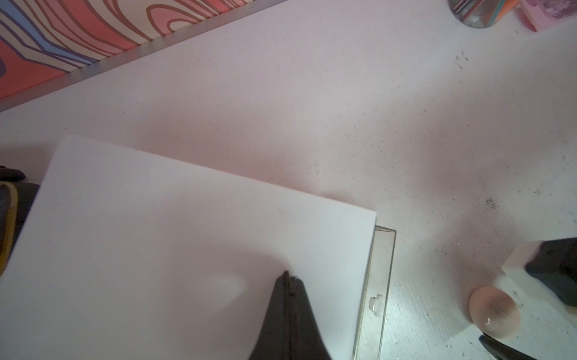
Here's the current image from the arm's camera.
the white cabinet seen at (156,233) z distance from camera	9.7 centimeters
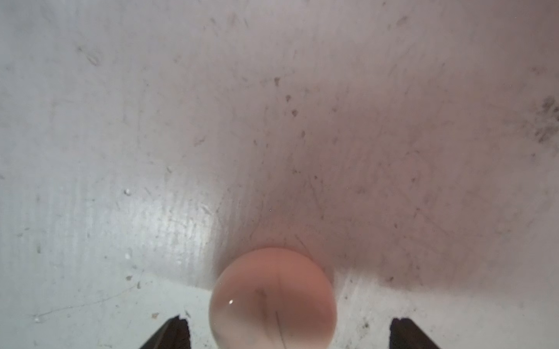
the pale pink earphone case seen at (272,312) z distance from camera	9.1 centimeters
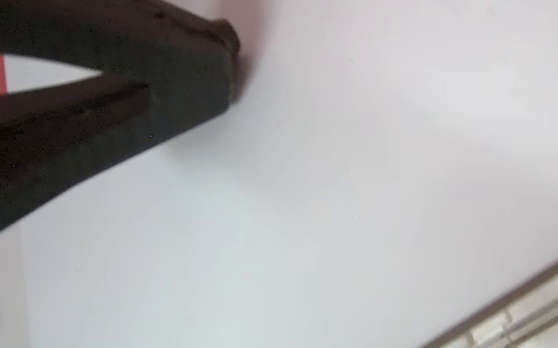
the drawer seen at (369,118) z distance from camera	8.2 centimeters
